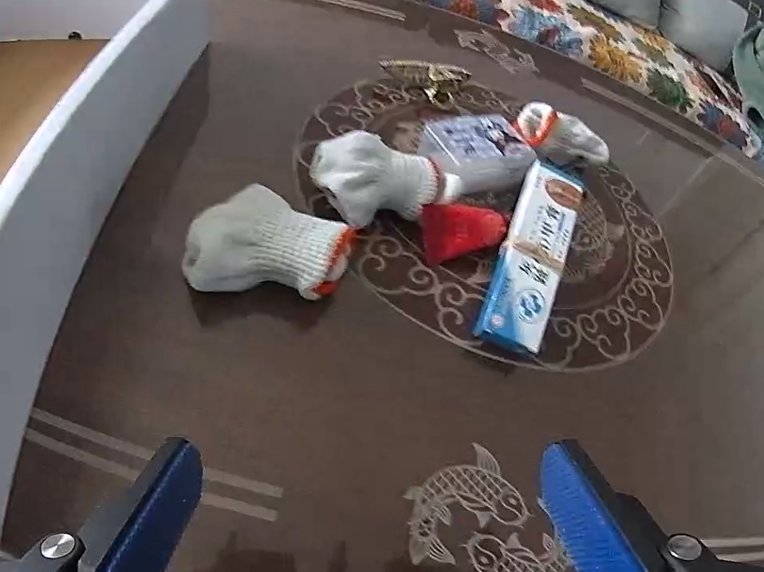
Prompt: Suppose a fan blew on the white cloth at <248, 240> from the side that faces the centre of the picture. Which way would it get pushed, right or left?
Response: Left

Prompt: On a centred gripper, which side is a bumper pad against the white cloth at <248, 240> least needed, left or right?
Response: Right

